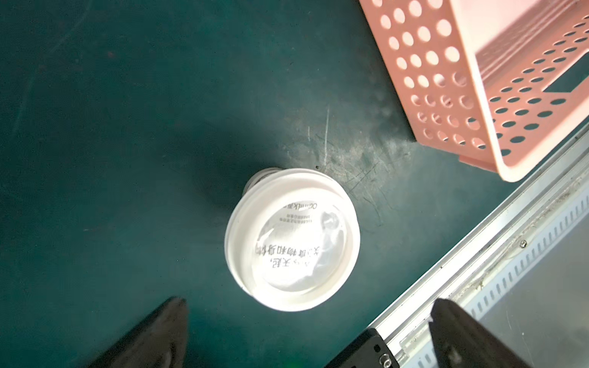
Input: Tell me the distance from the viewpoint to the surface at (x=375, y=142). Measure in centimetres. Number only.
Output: 21.4
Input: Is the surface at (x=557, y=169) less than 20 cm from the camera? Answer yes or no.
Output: No.
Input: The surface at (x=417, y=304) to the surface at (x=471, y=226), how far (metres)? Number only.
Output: 0.100
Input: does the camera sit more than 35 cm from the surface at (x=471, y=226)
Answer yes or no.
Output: No.
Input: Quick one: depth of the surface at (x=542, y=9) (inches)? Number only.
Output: 8.9
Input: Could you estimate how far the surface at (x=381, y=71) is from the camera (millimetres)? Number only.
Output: 199
